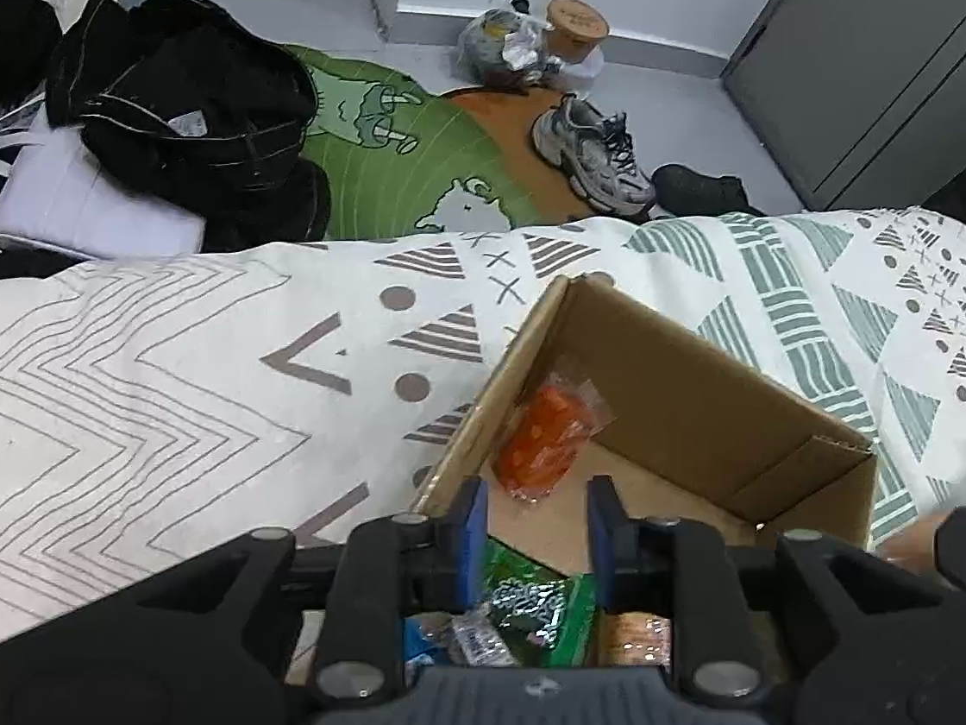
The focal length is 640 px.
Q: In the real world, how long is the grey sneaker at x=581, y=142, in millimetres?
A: 234 millimetres
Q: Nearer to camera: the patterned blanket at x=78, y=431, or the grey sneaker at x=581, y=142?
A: the patterned blanket
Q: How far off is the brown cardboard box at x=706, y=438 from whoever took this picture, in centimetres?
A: 27.4 centimetres
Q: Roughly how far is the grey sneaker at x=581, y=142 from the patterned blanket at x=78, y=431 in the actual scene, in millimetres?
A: 944 millimetres
